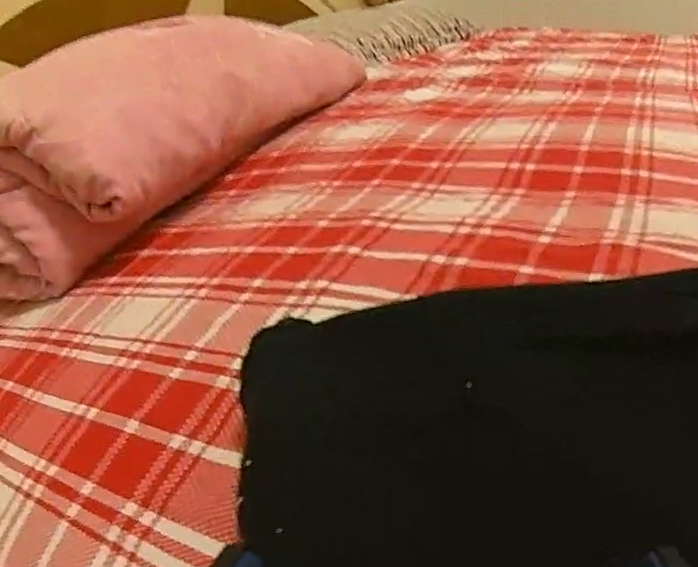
depth of the spot at pixel x=418, y=542	6 inches
depth of the spot at pixel x=622, y=344	7 inches
depth of the spot at pixel x=193, y=51	22 inches
depth of the spot at pixel x=185, y=236	19 inches
depth of the spot at pixel x=234, y=143	23 inches
